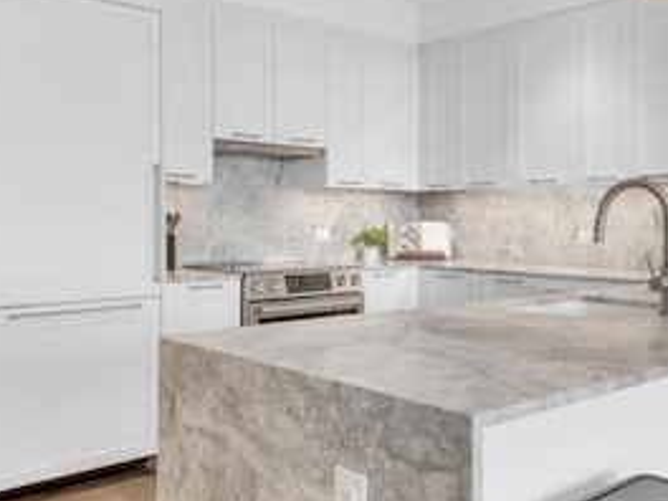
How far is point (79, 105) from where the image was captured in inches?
135

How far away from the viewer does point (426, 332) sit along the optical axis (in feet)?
6.58

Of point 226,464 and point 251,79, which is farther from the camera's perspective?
point 251,79

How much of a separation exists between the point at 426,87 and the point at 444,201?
89cm

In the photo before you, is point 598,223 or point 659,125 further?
point 659,125

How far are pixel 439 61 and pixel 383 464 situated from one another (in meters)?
4.26

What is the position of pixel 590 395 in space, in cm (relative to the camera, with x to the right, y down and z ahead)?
(47, 26, 140)

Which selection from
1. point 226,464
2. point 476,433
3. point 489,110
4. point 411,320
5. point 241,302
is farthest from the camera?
point 489,110

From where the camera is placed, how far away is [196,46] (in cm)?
411

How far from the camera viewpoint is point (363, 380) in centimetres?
141

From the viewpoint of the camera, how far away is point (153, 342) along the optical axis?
3.72 m

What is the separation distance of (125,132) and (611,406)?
267cm

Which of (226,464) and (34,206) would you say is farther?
(34,206)

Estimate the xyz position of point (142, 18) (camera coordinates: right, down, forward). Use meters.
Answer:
(-0.90, -1.10, 3.59)

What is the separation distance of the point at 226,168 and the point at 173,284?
47.9 inches

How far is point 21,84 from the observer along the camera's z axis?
325cm

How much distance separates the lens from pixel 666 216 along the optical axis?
2.39 metres

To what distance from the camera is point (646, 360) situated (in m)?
1.59

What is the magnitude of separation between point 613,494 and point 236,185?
3646 mm

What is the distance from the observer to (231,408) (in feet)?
5.54

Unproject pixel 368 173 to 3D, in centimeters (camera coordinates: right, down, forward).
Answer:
(23, -52, 504)

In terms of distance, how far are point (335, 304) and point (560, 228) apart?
163 centimetres

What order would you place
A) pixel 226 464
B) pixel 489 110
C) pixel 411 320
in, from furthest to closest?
1. pixel 489 110
2. pixel 411 320
3. pixel 226 464
